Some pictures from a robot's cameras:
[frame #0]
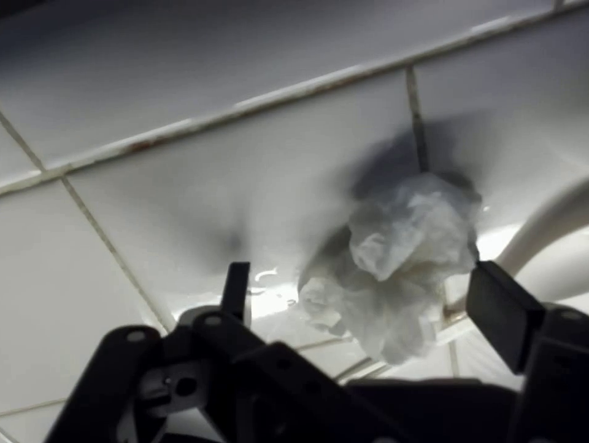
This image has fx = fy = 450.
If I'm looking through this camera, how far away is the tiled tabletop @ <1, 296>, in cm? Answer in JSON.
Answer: {"estimate_cm": 17.0}
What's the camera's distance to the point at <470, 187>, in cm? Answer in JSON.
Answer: {"estimate_cm": 15.1}
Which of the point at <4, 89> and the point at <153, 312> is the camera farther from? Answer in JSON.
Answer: {"estimate": "point at <153, 312>"}
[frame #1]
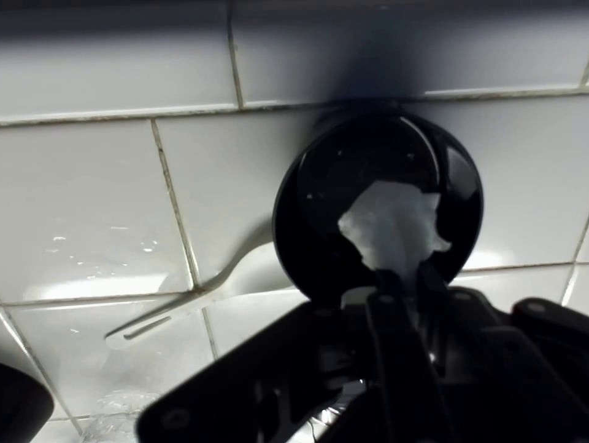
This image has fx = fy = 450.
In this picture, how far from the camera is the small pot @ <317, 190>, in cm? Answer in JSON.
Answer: {"estimate_cm": 22.1}
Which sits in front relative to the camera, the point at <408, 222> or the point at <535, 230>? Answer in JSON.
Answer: {"estimate": "point at <408, 222>"}
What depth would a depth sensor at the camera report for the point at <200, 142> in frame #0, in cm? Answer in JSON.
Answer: {"estimate_cm": 13.7}
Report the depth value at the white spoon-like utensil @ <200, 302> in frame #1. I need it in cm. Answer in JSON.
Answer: {"estimate_cm": 26.6}
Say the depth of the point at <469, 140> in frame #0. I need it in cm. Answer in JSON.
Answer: {"estimate_cm": 14.1}
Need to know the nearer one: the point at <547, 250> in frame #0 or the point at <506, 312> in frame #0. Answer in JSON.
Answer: {"estimate": "point at <506, 312> in frame #0"}
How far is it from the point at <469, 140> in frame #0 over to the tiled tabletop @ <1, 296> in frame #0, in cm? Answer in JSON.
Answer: {"estimate_cm": 17.9}
